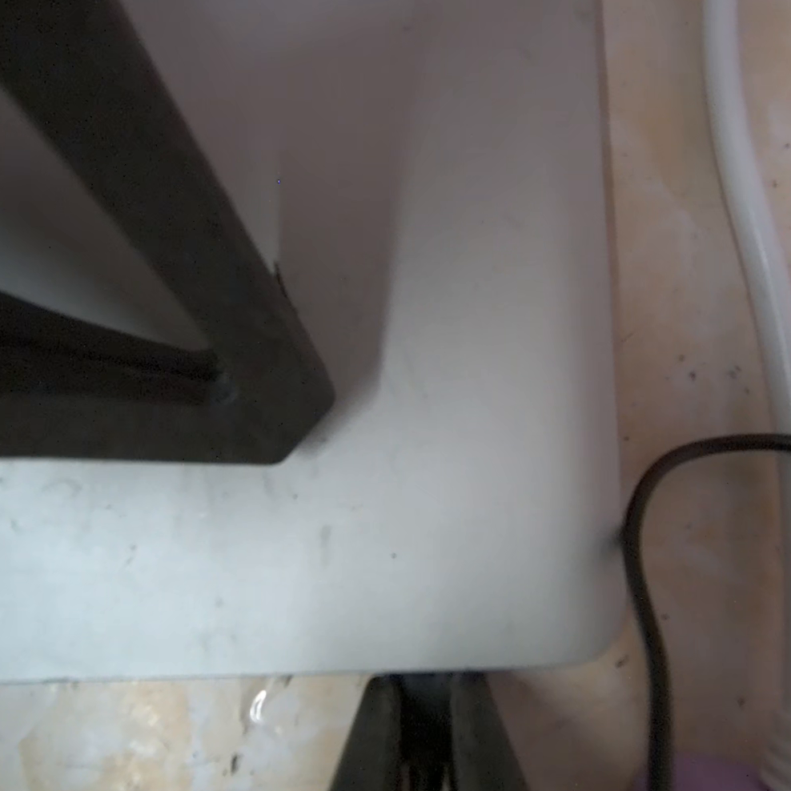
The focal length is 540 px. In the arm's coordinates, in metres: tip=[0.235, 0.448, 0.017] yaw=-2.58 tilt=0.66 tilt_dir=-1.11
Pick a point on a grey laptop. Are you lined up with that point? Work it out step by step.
Grey laptop: at (145, 568)
Spot straight below the gripper: (422, 724)
Offset right in the image ≈ -0.047 m
Offset up in the image ≈ 0.025 m
Image right, in the arm's axes = (cos(yaw), sin(yaw)) = (cos(-2.58), sin(-2.58)) = (-0.846, -0.533)
Image up, in the arm's axes = (-sin(yaw), cos(yaw)) = (0.533, -0.846)
Move = offset right · image right + offset up · image up = -0.047 · (-0.846, -0.533) + 0.025 · (0.533, -0.846) = (0.053, 0.004) m
Goal = tip + move = (0.235, 0.448) + (0.053, 0.004) = (0.288, 0.452) m
Length of the move = √(0.053² + 0.004²) = 0.053 m
Lined up (within 0.02 m)? 0.053 ≥ 0.02, so no
